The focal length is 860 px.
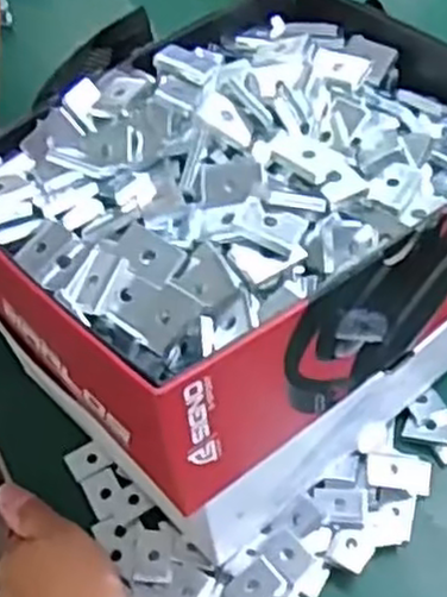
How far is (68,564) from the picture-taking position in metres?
0.43

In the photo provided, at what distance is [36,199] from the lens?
0.40 m

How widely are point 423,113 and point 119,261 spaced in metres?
0.18

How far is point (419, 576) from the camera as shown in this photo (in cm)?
45.5

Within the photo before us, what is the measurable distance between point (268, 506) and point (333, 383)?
9.0 cm

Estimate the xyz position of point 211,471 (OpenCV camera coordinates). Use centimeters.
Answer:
(-0.5, 7.3, 35.6)

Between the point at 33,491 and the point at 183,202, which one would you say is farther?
the point at 33,491

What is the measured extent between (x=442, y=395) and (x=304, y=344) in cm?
20.1

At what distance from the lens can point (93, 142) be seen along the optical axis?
416 millimetres

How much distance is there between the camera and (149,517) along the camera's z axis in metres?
0.47

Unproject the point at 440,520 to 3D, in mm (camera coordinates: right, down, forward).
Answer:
(120, 123, 472)

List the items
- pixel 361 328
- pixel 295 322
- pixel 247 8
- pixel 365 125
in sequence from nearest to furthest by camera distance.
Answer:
pixel 295 322
pixel 361 328
pixel 365 125
pixel 247 8

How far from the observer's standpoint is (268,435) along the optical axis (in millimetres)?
368

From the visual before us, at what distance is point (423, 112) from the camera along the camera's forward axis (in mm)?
439

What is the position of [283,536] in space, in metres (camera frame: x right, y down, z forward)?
(0.032, 0.128, 0.453)

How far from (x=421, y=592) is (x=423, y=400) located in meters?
0.11

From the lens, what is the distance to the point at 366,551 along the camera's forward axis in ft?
1.49

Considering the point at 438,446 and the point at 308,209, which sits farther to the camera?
the point at 438,446

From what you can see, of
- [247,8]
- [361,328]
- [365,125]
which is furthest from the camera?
[247,8]

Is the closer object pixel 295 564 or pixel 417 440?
pixel 295 564

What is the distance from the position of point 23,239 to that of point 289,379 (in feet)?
0.44

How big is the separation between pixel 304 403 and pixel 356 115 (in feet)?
0.49

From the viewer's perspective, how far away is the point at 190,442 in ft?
1.10
